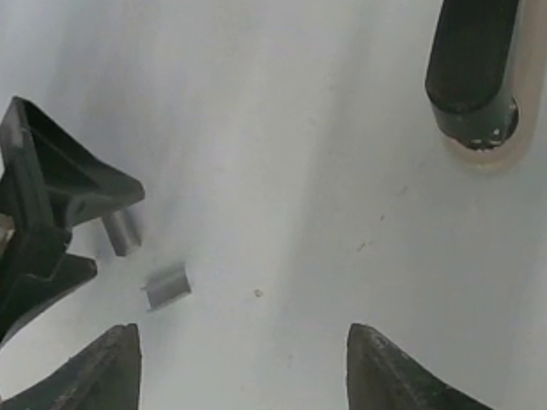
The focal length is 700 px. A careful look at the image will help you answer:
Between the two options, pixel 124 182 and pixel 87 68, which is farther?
pixel 87 68

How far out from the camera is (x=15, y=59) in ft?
1.455

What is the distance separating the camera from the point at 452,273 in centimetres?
29.8

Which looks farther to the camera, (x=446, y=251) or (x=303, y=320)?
(x=303, y=320)

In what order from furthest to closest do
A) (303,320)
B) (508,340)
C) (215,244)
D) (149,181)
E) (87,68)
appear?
1. (87,68)
2. (149,181)
3. (215,244)
4. (303,320)
5. (508,340)

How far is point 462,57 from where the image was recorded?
252 mm

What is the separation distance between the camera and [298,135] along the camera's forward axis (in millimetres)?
342

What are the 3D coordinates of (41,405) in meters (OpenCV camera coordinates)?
(-0.032, 0.028, 0.093)

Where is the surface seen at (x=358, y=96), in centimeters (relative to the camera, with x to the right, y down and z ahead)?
(3.9, -5.0, 33.1)

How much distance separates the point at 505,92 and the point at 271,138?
0.127 metres

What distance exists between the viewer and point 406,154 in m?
0.316

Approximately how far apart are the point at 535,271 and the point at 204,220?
0.531 feet

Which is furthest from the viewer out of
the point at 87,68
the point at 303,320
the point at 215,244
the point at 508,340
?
the point at 87,68

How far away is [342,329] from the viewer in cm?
31.5

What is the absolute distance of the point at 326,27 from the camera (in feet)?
1.132

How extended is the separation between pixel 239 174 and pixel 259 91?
4.3 cm

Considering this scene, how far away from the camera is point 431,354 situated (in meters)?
0.296

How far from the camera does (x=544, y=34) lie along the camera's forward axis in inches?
11.52

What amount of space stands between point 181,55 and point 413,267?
17.4 cm

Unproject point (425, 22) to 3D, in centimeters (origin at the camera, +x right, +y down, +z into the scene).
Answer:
(6.8, -8.2, 32.3)

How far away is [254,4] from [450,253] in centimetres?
16.6

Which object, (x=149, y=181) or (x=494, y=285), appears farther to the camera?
(x=149, y=181)

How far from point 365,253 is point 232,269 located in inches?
2.73
